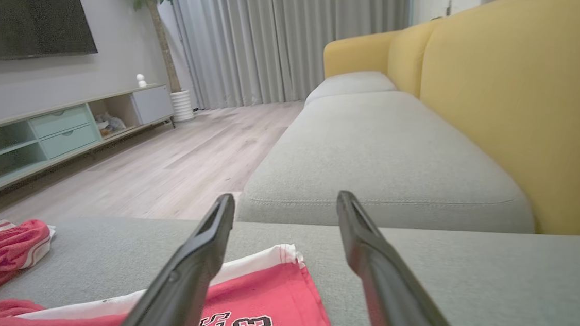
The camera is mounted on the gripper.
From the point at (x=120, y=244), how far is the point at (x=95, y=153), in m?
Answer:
2.66
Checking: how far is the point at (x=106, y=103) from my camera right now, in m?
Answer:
2.52
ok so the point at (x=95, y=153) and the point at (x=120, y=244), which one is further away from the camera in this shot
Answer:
point at (x=95, y=153)
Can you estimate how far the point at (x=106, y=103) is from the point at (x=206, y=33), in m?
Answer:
1.78
